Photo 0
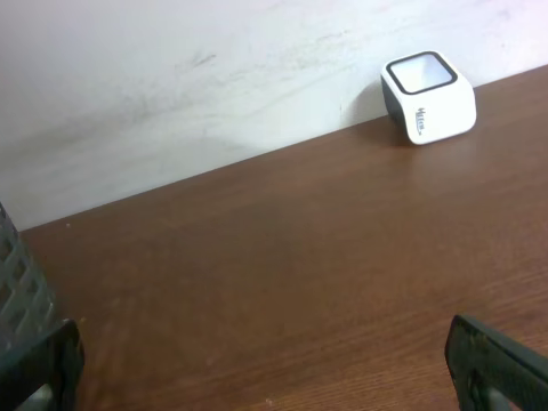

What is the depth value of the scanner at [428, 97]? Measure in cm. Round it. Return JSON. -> {"estimate_cm": 47}
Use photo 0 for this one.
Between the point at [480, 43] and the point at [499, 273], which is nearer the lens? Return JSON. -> {"estimate": "point at [499, 273]"}
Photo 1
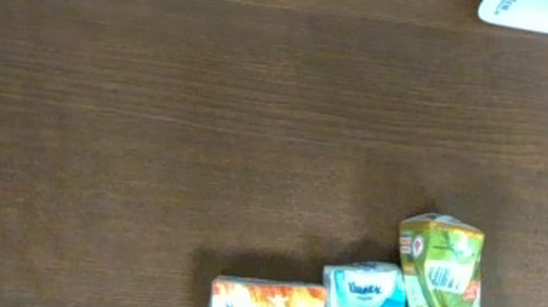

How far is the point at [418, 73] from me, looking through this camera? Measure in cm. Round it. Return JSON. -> {"estimate_cm": 44}
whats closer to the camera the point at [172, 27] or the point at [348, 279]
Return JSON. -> {"estimate": "point at [348, 279]"}
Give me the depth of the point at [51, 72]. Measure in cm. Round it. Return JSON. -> {"estimate_cm": 43}
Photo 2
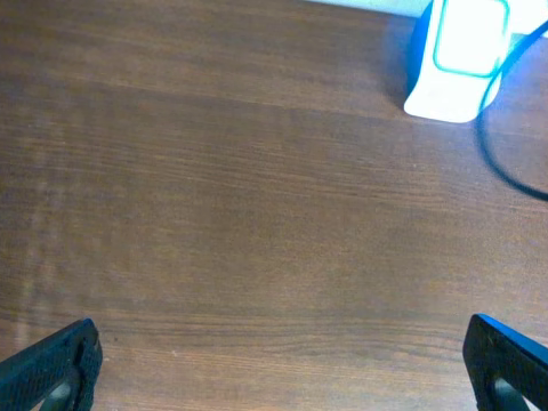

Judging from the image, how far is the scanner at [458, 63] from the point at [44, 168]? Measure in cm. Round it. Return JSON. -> {"estimate_cm": 46}
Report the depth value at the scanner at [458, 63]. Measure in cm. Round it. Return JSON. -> {"estimate_cm": 39}
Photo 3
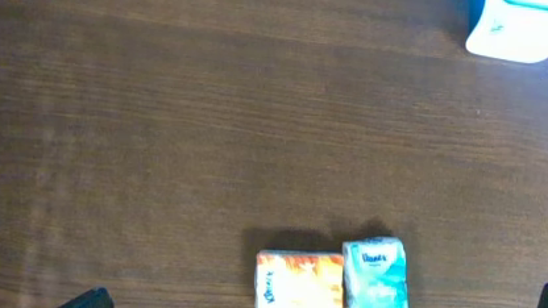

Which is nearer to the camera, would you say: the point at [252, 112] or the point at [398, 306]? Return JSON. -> {"estimate": "point at [398, 306]"}
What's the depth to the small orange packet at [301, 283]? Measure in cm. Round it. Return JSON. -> {"estimate_cm": 36}
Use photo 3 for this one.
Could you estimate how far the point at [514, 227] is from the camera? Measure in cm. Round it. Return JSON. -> {"estimate_cm": 39}
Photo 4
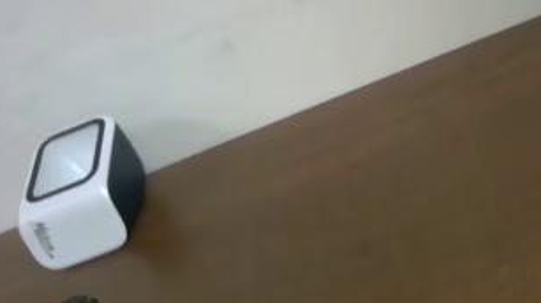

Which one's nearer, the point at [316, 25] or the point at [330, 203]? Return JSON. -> {"estimate": "point at [330, 203]"}
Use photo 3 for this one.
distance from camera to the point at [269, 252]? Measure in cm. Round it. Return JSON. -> {"estimate_cm": 37}
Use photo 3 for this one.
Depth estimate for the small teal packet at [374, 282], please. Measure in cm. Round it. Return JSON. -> {"estimate_cm": 35}
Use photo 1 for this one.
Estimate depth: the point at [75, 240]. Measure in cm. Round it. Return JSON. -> {"estimate_cm": 40}
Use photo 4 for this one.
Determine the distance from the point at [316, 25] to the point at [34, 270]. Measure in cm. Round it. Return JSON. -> {"estimate_cm": 36}
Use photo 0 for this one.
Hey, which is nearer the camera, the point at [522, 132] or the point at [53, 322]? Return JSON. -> {"estimate": "point at [53, 322]"}
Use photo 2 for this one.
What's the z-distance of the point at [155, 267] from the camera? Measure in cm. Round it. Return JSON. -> {"estimate_cm": 39}
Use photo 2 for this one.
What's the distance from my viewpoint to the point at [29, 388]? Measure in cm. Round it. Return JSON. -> {"estimate_cm": 7}
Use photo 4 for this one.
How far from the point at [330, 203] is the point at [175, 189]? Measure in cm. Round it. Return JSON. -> {"estimate_cm": 21}
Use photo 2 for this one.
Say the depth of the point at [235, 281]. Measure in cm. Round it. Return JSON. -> {"estimate_cm": 40}
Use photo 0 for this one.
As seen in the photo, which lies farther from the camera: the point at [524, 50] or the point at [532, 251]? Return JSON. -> {"estimate": "point at [524, 50]"}
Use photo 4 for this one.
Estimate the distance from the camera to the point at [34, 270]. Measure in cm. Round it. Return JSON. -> {"estimate_cm": 60}
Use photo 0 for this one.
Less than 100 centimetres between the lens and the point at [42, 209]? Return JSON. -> {"estimate": true}
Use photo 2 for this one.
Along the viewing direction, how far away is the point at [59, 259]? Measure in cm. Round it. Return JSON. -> {"estimate_cm": 39}
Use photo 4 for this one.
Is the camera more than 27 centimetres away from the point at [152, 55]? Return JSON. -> {"estimate": true}
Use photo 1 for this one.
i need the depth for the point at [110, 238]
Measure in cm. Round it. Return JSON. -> {"estimate_cm": 40}
